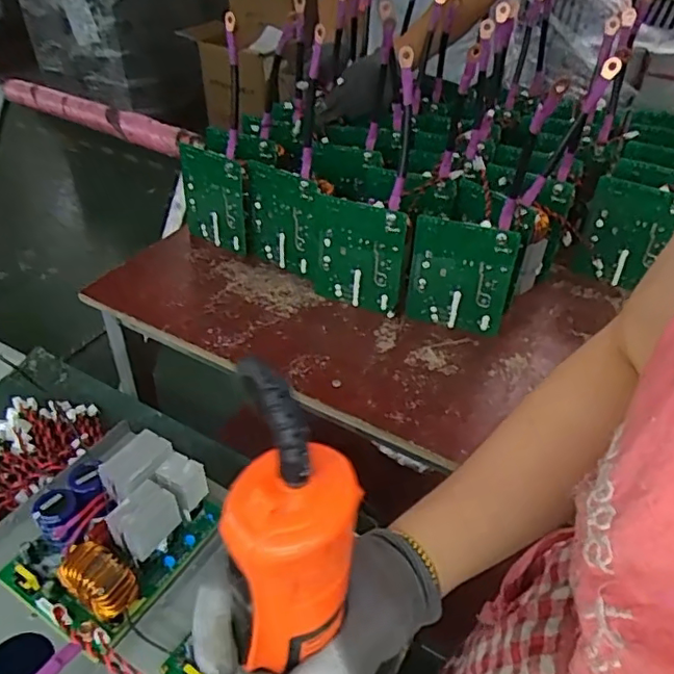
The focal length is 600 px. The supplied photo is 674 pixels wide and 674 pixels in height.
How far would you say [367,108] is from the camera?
37.08 inches

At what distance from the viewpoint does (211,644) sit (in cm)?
23.3

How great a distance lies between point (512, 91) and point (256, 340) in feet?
1.979

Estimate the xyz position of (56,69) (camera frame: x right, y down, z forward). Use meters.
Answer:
(-1.165, -1.114, 2.474)

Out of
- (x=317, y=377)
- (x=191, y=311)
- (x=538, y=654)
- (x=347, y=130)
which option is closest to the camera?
(x=538, y=654)

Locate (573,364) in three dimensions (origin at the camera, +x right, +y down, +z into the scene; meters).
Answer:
(0.146, 0.017, 0.369)

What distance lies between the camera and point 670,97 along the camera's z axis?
6.030 feet

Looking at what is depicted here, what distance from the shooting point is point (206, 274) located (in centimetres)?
85.5

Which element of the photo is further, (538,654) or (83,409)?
(83,409)

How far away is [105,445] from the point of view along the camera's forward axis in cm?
59.8

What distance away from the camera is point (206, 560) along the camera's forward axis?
50.9cm

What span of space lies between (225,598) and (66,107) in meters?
1.161

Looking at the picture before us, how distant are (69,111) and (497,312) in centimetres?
91.7

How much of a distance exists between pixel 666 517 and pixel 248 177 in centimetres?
72.4

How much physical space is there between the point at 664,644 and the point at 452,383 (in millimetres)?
536

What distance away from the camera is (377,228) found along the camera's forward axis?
73.3cm

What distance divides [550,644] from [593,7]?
2048 mm

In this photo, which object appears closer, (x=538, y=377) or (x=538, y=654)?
(x=538, y=654)

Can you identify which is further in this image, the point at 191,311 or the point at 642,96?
the point at 642,96

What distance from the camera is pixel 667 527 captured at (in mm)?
196

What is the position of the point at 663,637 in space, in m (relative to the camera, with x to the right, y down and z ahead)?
(0.099, 0.091, 0.181)

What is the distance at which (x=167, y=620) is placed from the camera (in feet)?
1.559

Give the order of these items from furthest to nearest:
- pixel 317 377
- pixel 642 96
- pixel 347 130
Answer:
pixel 642 96
pixel 347 130
pixel 317 377
